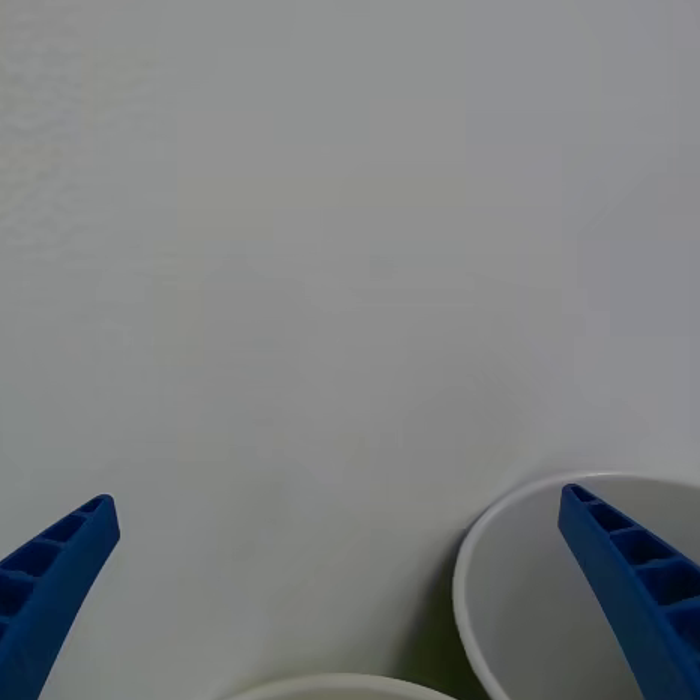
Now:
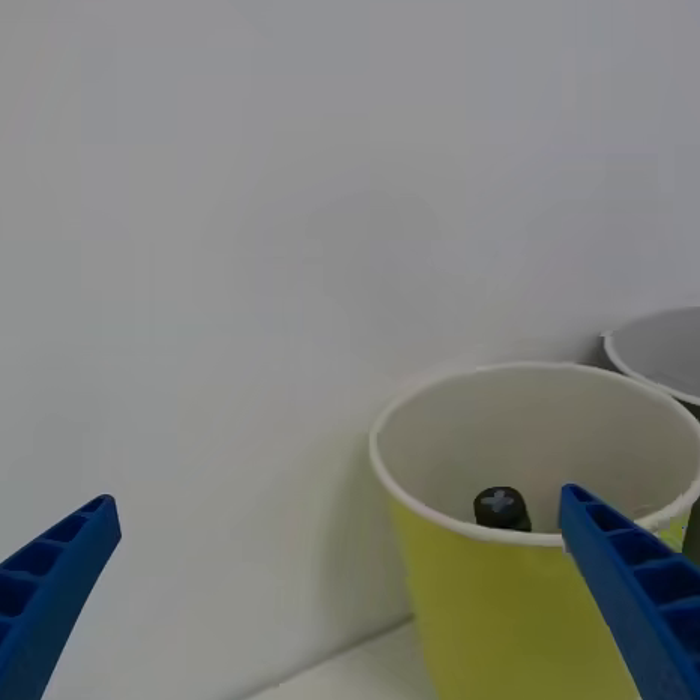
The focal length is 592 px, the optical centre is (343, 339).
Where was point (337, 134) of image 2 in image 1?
out of view
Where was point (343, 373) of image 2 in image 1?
out of view
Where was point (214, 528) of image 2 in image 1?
out of view
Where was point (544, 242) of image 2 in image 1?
[346, 445]
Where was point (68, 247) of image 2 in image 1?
out of view
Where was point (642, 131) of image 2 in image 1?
[495, 236]
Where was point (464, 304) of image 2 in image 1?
[198, 597]
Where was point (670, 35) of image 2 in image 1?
[531, 80]
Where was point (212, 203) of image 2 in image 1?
out of view
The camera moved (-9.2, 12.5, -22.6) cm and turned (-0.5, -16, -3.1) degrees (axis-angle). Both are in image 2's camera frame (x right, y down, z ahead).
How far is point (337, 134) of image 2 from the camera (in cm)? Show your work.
Same point in image 1: out of view, so can't triangulate
Depth: about 38.9 cm
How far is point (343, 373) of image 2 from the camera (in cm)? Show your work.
Same point in image 1: out of view, so can't triangulate
Depth: about 43.8 cm
